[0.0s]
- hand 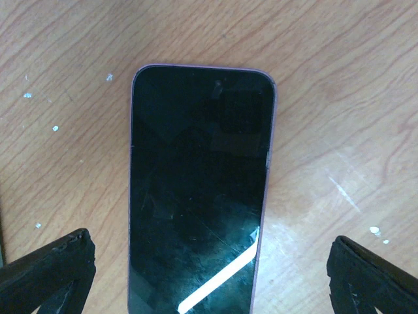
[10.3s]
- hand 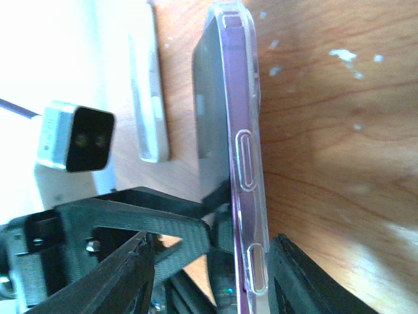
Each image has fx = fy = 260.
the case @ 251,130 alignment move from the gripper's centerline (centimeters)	right: 1.4; up: 3.8
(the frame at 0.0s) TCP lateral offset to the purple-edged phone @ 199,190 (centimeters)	left: 0.7
